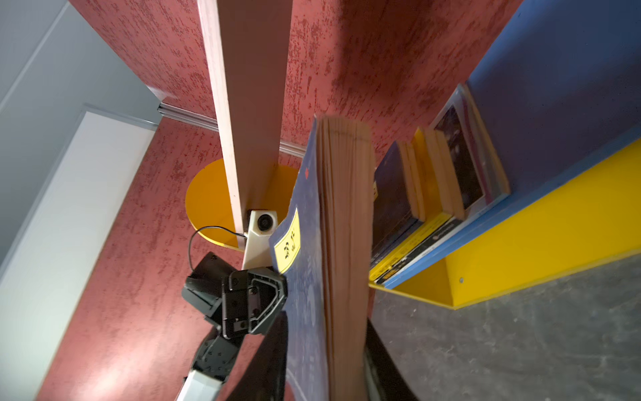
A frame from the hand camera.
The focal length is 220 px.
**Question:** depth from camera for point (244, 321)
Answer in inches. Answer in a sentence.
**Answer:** The estimated depth of point (244, 321) from the camera is 10.1 inches.

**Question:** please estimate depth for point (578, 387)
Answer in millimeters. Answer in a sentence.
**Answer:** Point (578, 387) sits 233 millimeters from the camera.

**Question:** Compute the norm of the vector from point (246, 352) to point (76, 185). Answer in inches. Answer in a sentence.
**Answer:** Measured point to point, point (246, 352) and point (76, 185) are 31.6 inches apart.

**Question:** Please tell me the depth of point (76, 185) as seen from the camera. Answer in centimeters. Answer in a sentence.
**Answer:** The estimated depth of point (76, 185) from the camera is 79.2 centimeters.

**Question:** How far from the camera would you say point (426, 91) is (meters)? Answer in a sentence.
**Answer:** The range from the camera to point (426, 91) is 0.485 meters.

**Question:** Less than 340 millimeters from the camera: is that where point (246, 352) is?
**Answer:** no

